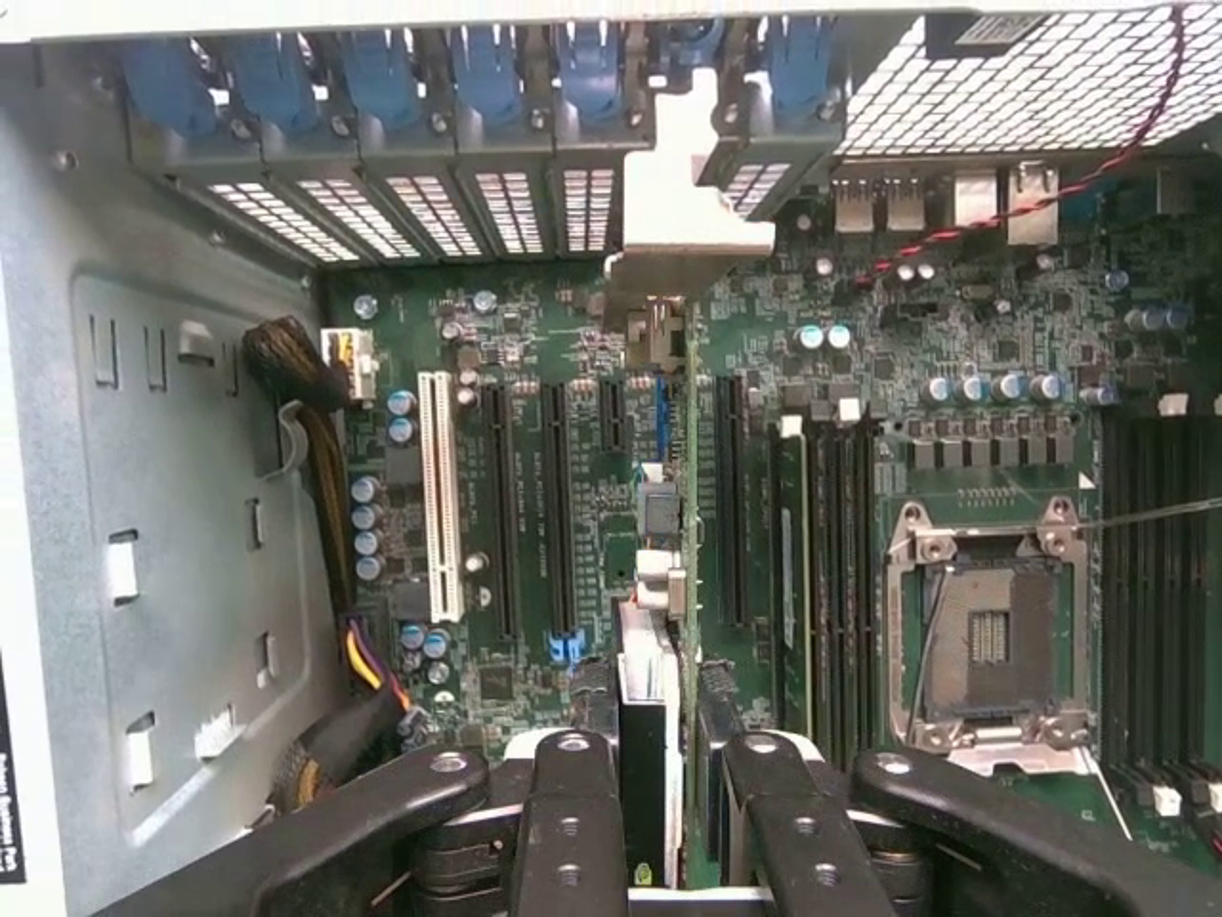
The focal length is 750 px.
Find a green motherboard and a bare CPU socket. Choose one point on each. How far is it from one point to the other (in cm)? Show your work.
Green motherboard: pixel (957, 346), depth ≈ 27.1 cm
Bare CPU socket: pixel (991, 640), depth ≈ 27.6 cm
Gap across the image ≈ 10.9 cm
Depth gap = 27.6 - 27.1 = 0.5 cm
Straight-line distance = √(gap across the image² + depth gap²) = √(10.9² + 0.5²) = 10.9 cm
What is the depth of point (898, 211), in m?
0.252
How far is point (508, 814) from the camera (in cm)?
9.9
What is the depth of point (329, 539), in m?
0.257
